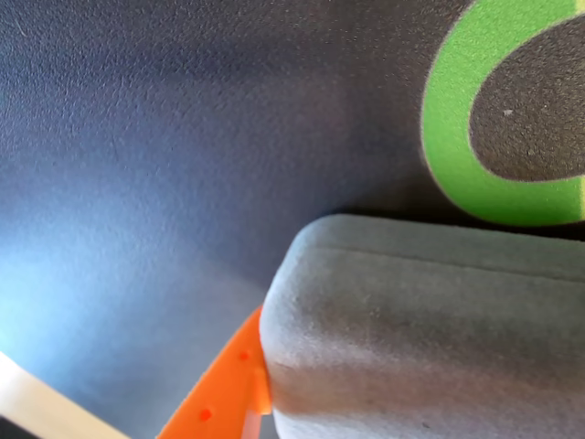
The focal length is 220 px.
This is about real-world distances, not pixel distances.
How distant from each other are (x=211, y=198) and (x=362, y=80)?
0.074m

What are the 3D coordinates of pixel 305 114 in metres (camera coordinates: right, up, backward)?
(0.007, 0.037, -0.079)

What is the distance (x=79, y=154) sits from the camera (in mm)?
104

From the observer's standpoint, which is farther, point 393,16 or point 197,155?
point 197,155

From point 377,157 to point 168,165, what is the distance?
3.39 inches

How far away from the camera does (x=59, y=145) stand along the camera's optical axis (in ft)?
0.342

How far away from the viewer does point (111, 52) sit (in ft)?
0.267

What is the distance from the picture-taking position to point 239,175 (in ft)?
0.308

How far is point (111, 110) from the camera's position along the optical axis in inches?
3.61

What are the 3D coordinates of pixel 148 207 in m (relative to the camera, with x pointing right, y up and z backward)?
(-0.068, 0.006, -0.111)

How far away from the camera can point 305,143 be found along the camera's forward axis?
3.27 inches

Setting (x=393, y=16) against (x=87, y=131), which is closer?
(x=393, y=16)

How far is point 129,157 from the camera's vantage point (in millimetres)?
100

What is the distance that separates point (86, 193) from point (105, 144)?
1.28 inches

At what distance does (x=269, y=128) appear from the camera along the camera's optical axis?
8.3 cm

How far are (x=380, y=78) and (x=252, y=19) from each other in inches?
1.71

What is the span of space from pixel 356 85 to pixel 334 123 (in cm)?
1.3

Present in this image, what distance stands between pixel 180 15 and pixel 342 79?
0.185 ft

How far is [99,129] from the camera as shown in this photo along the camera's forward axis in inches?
3.81

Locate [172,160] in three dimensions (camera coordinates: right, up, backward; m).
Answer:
(-0.049, 0.025, -0.097)
